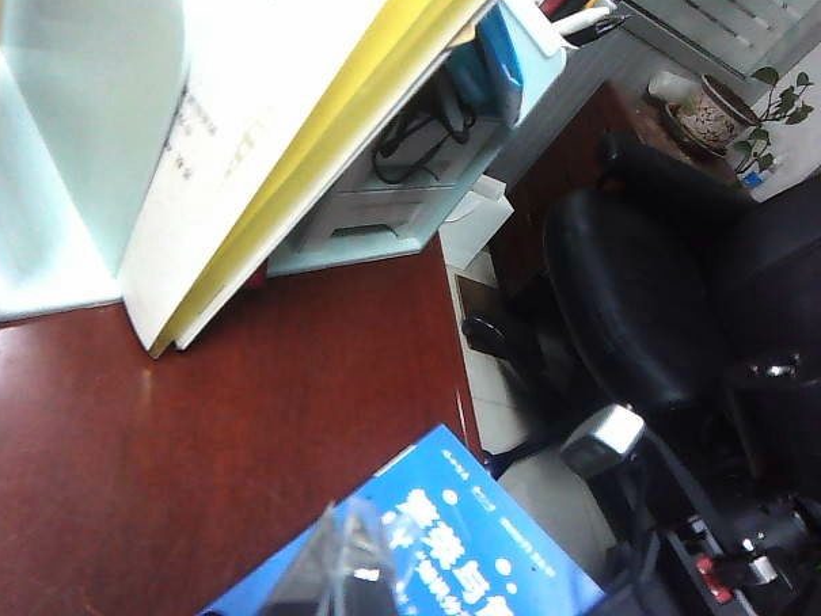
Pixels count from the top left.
Give the lateral move that would center the gripper on the book at (495, 550). (Unit: centimeters) Number only. Count right as positive.
Answer:
6.0
Gripper needs to go left or right to reach the mint bookshelf at (63, 168)?
Answer:
left
I'm the arm. In my wrist camera, how far is the book at (495, 550) above or below where I'm pointing? (Unit: centimeters) Number only. Positive means up.
Answer:
-20.2
